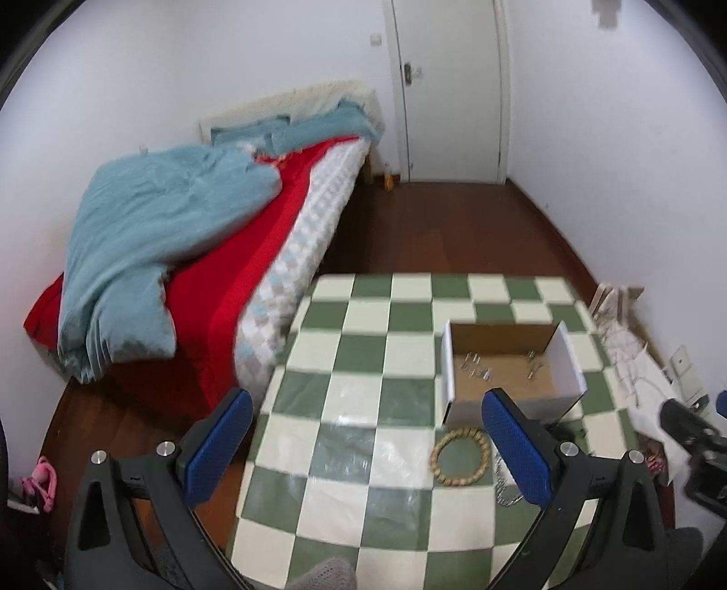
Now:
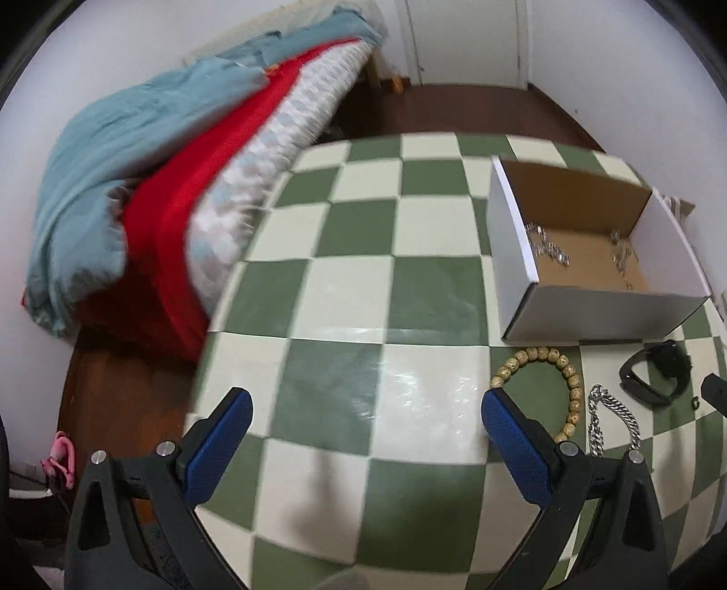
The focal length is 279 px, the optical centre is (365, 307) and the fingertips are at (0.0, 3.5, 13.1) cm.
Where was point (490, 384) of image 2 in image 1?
[433, 449]
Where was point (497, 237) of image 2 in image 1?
[443, 368]
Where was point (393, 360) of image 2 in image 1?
[380, 435]
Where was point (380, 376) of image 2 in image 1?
[373, 444]
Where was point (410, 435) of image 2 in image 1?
[389, 475]
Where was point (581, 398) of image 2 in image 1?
[489, 455]
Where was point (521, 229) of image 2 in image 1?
[450, 369]
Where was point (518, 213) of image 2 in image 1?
[451, 357]
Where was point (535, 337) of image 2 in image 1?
[462, 422]
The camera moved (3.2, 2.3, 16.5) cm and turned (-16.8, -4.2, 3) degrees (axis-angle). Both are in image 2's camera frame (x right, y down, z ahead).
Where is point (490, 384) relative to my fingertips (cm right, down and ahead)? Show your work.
In image 1: (433, 449)
Lens distortion: too large to triangulate
Estimated depth ≈ 16.8 cm
Right of the camera ≈ 8.3 cm
Down from the camera ≈ 5.1 cm
Offset = (right, down, depth) − fingertips = (8.3, 5.1, 16.8) − (0.0, 3.5, 13.1) = (8.3, 1.6, 3.7) cm
Would closing now pinch that exact spot? no
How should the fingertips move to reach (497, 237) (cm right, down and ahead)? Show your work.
In image 1: (443, 368)
Lens distortion: too large to triangulate
Estimated depth ≈ 19.2 cm
Right of the camera ≈ 10.1 cm
Down from the camera ≈ -5.4 cm
Offset = (right, down, depth) − fingertips = (10.1, -5.4, 19.2) − (0.0, 3.5, 13.1) = (10.1, -8.9, 6.1) cm
Would closing now pinch that exact spot? no
